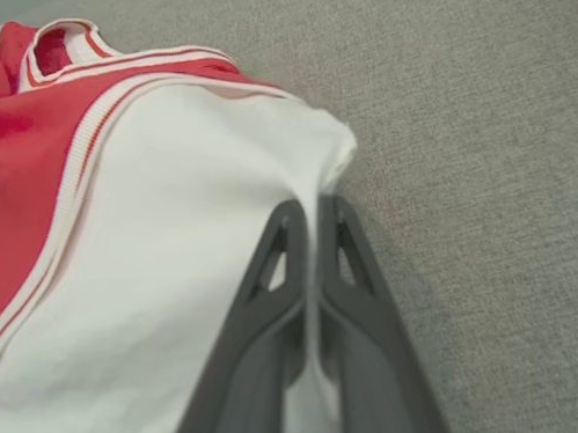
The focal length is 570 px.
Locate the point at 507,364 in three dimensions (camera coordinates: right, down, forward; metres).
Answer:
(0.061, 0.041, 0.163)

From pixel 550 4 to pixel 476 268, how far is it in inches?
4.92

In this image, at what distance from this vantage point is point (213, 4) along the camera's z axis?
31.7 cm

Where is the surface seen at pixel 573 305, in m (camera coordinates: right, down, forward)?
(0.081, 0.025, 0.165)

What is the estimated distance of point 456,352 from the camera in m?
0.169

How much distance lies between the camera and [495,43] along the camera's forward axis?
0.736 feet

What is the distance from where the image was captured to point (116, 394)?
0.457ft

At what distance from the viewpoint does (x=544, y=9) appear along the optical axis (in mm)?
226

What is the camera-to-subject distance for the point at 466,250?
182 mm

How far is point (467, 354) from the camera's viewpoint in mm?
168

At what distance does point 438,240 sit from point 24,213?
0.144 metres

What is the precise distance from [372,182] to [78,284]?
106 mm

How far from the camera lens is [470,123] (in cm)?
20.7

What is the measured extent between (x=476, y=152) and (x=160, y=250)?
118mm

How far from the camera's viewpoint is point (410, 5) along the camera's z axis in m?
0.255

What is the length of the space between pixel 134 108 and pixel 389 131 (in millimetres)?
103

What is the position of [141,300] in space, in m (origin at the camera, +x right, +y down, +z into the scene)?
(-0.035, 0.020, 0.136)
